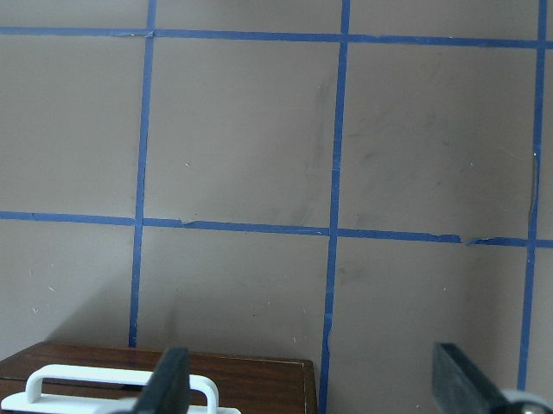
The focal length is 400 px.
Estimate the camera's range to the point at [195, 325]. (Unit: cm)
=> 50.1
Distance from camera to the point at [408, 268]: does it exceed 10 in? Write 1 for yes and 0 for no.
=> 1
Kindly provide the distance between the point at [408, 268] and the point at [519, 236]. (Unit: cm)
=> 13.7
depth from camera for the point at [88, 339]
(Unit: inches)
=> 20.0
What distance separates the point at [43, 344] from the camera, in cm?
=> 49.7
